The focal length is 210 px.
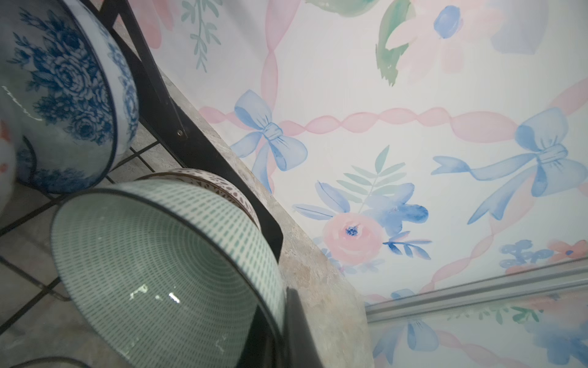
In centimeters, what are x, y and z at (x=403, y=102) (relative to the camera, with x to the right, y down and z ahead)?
(17.9, -10.9, 29.4)

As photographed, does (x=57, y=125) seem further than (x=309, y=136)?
No

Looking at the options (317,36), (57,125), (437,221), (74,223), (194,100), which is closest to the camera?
(74,223)

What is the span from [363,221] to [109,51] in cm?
42.3

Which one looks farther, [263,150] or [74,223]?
[263,150]

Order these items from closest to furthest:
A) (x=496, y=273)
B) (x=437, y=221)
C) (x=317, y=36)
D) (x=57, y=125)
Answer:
(x=57, y=125) → (x=317, y=36) → (x=437, y=221) → (x=496, y=273)

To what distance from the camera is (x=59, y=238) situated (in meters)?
0.091

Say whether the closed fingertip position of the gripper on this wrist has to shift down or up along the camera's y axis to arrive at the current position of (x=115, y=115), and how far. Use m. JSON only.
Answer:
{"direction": "up", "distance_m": 0.085}

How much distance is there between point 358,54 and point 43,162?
334 mm

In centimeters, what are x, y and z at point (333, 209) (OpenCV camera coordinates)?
(10.8, 4.8, 40.8)

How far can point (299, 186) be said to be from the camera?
1.286 ft

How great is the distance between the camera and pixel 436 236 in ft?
1.325

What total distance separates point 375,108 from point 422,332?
0.483 metres

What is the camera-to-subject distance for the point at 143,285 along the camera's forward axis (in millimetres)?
125

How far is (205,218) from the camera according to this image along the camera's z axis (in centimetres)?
6.6

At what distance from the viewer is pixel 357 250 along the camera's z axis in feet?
1.492

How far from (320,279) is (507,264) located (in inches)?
14.62

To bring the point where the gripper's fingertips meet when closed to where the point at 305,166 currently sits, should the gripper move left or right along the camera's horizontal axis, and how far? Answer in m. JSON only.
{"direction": "right", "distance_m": 0.048}

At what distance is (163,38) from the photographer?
0.968 feet

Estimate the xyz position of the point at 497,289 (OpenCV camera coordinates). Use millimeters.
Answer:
(442, 198, 415)

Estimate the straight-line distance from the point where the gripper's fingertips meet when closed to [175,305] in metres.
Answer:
0.077

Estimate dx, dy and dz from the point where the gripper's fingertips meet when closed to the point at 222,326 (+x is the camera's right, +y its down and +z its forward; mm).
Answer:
(-33, 31, 32)

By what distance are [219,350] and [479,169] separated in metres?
0.423

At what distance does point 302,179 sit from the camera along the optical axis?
1.259ft

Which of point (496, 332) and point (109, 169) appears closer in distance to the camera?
point (109, 169)

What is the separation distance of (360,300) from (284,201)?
32.0cm

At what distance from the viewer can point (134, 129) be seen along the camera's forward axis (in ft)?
0.441
